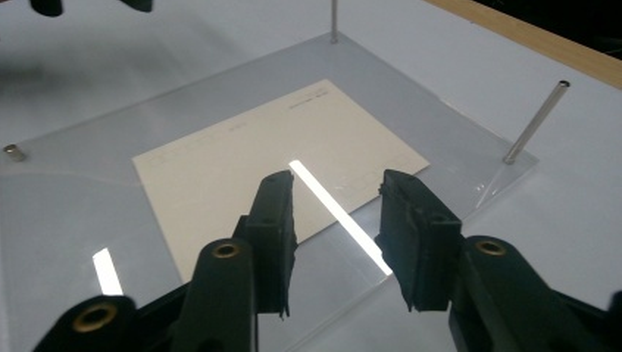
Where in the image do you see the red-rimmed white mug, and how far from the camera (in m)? no red-rimmed white mug in view
